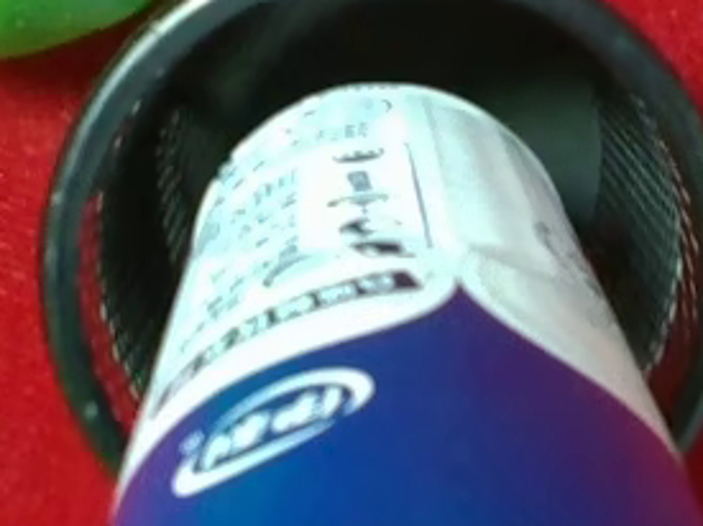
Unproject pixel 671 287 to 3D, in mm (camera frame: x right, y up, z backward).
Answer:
(45, -3, -216)

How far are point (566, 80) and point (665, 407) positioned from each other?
86 mm

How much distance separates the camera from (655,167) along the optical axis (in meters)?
0.21

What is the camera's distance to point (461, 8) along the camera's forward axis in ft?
0.88

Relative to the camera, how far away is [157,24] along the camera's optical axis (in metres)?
0.19

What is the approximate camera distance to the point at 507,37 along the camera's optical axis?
0.885 feet

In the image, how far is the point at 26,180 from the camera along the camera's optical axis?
0.969 feet

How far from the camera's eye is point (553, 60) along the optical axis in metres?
0.27

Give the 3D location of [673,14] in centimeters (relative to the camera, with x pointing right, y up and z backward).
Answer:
(5.9, 4.6, -28.5)

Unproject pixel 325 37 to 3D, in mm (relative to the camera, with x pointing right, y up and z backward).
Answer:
(-4, 39, -268)

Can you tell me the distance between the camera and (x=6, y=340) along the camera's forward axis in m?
0.30

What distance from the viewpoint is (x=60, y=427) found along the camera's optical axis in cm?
30.7

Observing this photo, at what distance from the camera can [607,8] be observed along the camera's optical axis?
0.628ft
